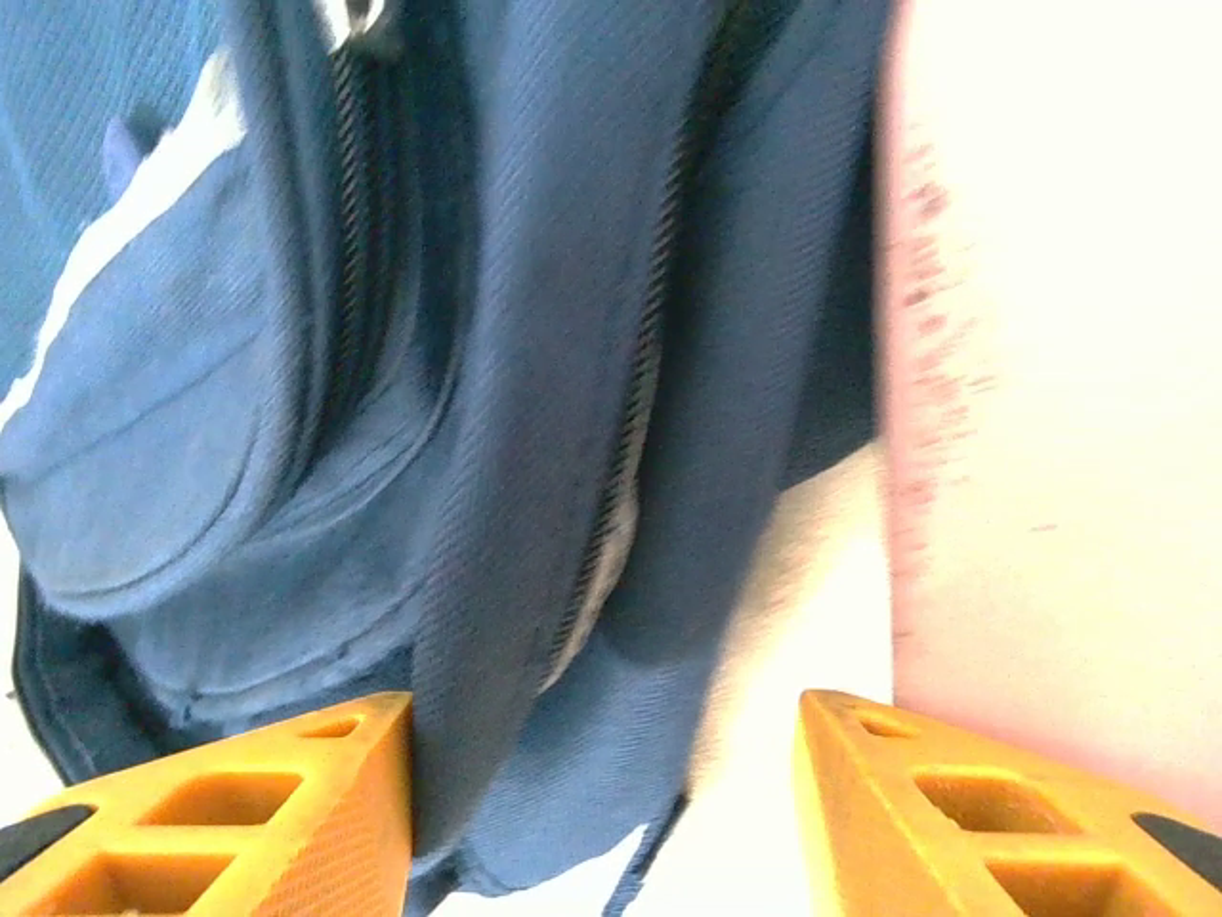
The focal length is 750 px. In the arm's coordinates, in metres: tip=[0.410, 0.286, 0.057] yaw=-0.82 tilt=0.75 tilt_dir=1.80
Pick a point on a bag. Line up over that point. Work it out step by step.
Bag: pixel (516, 239)
Going straight down, the gripper lands at: (681, 685)
Offset right in the image ≈ 0.002 m
Offset up in the image ≈ 0.057 m
Image right, in the arm's axes = (cos(yaw), sin(yaw)) = (cos(-0.82), sin(-0.82)) = (0.682, -0.731)
Image up, in the arm's axes = (-sin(yaw), cos(yaw)) = (0.731, 0.682)
Move = offset right × image right + offset up × image up = 0.002 × (0.682, -0.731) + 0.057 × (0.731, 0.682) = (0.043, 0.037) m
Goal = tip + move = (0.410, 0.286) + (0.043, 0.037) = (0.453, 0.323) m
Length of the move = √(0.043² + 0.037²) = 0.057 m
Already lined up (within 0.02 m)? 0.057 ≥ 0.02, so no
